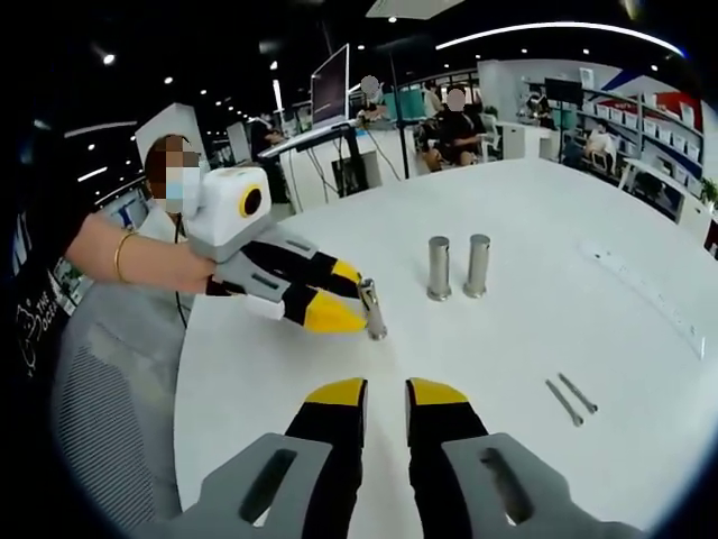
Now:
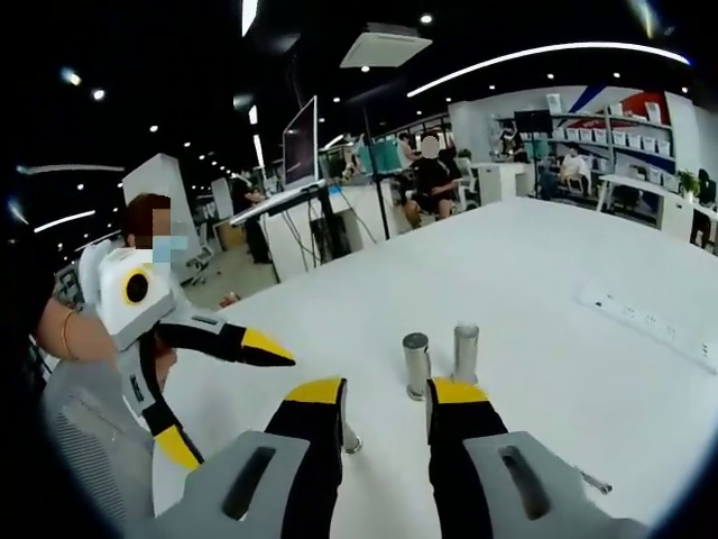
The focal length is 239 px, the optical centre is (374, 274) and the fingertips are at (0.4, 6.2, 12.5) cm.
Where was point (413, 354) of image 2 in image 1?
[436, 251]
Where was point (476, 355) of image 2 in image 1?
[486, 263]
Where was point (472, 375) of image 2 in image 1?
[482, 286]
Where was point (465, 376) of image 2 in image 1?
[475, 281]
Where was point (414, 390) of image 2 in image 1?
[433, 291]
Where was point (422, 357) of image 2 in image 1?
[443, 257]
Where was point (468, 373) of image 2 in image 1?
[479, 282]
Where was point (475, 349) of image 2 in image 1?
[486, 259]
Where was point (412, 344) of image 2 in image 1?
[435, 243]
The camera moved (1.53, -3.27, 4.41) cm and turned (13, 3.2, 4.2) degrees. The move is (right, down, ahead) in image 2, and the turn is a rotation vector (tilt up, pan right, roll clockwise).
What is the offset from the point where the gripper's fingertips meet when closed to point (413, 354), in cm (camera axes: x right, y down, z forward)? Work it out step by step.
In image 1: (436, 251)
Lens distortion: small
Without the rotation = (436, 251) rotated by (-13, -3.2, -4.2) degrees = (422, 301)
Parallax in y = 301 - 354 = -53 px
Pixels from centre = 301 - 274 = 27 px
Depth = (focal length * move down - pixels from centre * move ahead) / parallax = (239 * (-3.27) - 27 * 4.41) / (-53) = (-781.53 - 119.07) / (-53) = -900.6 / (-53) = 17.0 cm
Right of the camera: about 3.0 cm
Down from the camera: about 5.9 cm
From the fingertips = (right, down, depth) - fingertips = (3.0, 5.9, 17.0) - (0.4, 6.2, 12.5) = (2.6, -0.3, 4.5) cm
Between the fingers? no
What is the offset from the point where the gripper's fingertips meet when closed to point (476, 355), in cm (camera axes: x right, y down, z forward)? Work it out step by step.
In image 1: (486, 263)
Lens distortion: too large to triangulate
Depth: about 16.7 cm
Right of the camera: about 8.0 cm
Down from the camera: about 6.3 cm
From the fingertips = (right, down, depth) - fingertips = (8.0, 6.3, 16.7) - (0.4, 6.2, 12.5) = (7.6, 0.1, 4.2) cm
Between the fingers? no
